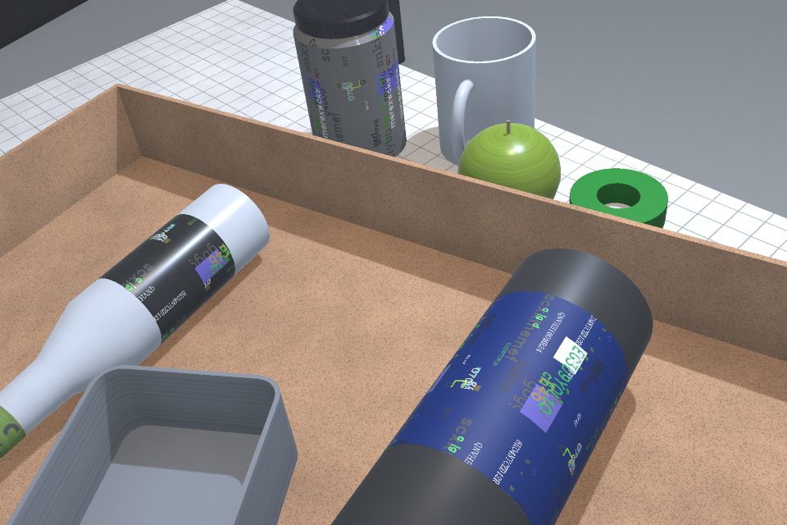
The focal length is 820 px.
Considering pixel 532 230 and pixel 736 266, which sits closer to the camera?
pixel 736 266

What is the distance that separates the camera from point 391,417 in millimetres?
497

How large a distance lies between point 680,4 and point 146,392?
2.70m

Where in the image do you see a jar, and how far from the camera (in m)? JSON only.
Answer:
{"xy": [351, 72], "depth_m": 0.638}

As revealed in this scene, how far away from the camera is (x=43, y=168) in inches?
26.34

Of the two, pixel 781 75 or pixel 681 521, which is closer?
pixel 681 521

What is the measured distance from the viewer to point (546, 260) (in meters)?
0.46

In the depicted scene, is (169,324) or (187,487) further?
(169,324)

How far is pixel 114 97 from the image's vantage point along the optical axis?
709mm

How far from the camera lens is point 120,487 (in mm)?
474

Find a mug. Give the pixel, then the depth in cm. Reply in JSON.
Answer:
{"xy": [482, 81], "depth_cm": 63.3}

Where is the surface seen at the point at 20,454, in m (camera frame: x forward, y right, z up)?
(0.504, -0.230, -0.119)

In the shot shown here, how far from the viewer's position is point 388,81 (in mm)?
660

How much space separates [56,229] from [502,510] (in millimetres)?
482

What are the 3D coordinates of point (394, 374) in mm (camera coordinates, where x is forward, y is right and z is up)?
(523, 1, -72)

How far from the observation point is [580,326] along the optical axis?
42.4cm

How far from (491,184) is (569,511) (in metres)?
0.22

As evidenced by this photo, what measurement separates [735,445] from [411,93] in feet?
1.53

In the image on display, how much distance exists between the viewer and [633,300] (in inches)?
17.69
